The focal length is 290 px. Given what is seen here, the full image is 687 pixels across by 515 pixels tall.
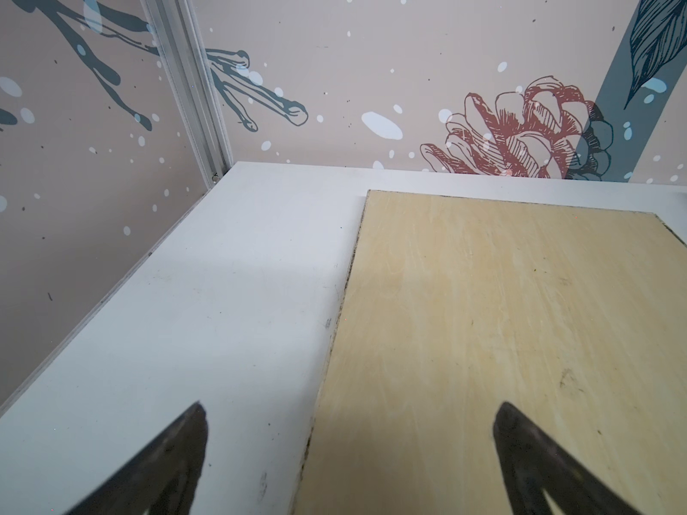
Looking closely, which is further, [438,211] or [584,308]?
[438,211]

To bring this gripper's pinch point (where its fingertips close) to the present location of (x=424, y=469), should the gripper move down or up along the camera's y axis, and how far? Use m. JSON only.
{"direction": "down", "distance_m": 0.052}

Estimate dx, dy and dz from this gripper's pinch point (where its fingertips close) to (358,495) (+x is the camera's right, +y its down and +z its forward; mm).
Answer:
(6, 59, 46)

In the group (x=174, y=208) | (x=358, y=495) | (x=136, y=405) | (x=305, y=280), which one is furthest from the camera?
(x=174, y=208)

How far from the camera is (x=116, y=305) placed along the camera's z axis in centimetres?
26.1

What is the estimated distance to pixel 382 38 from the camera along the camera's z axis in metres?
0.365

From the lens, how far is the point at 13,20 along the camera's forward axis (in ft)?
0.768

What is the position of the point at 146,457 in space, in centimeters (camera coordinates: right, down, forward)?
(-4.8, 4.6, 7.3)

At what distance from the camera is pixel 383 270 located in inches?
9.71

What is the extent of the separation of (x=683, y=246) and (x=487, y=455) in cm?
27.6

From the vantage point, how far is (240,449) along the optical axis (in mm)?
178

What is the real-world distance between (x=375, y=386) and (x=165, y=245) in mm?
271

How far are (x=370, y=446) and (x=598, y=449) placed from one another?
0.119 meters

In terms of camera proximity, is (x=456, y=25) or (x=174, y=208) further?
(x=174, y=208)

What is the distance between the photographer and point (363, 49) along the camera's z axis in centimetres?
37.5

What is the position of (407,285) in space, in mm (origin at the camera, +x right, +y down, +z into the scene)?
(52, 21, 234)

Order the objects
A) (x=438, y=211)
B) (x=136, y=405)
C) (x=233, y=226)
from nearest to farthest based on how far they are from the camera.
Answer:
(x=136, y=405), (x=438, y=211), (x=233, y=226)

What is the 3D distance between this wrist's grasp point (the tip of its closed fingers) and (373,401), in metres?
0.083

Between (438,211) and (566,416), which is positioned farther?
(438,211)

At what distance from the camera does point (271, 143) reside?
1.541ft

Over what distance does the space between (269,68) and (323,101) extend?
0.280 ft

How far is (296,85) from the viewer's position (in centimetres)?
41.3

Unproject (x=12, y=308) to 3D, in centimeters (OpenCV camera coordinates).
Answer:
(-28.1, 4.0, 25.2)

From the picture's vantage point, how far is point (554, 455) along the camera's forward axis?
7.1 centimetres

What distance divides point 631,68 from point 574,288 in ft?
1.052

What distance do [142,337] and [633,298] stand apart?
1.262 feet

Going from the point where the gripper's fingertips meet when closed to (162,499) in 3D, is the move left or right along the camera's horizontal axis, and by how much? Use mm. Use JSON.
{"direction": "left", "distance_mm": 51}
